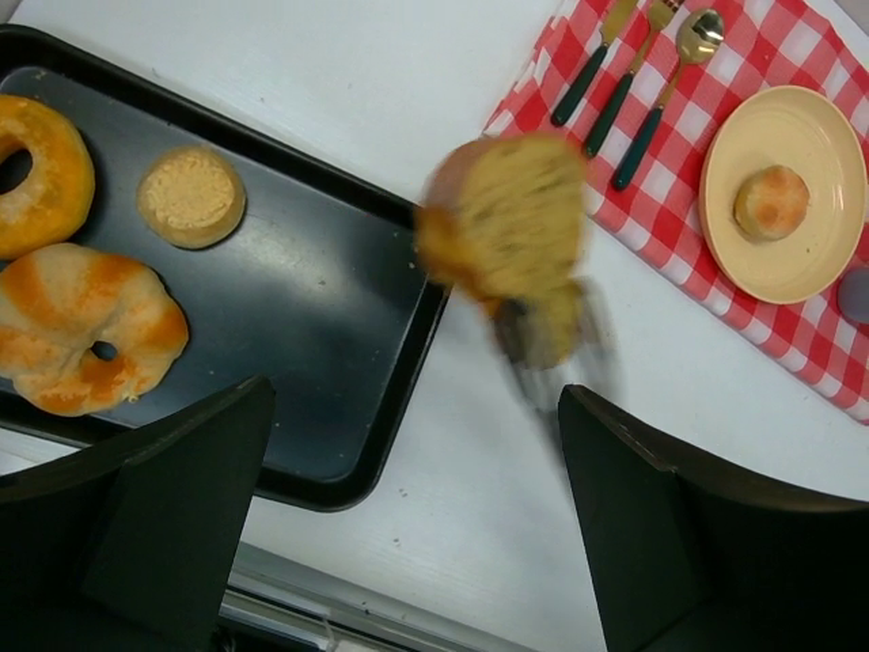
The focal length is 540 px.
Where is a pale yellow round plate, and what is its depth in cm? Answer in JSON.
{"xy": [789, 125], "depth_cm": 50.1}
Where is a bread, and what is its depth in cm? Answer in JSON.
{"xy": [192, 190], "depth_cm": 34.0}
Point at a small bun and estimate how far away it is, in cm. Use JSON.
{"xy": [770, 207], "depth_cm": 47.1}
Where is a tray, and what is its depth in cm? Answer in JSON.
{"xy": [315, 299], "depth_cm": 40.5}
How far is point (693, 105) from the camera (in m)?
0.480
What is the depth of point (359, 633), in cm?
44.9
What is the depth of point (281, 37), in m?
0.383
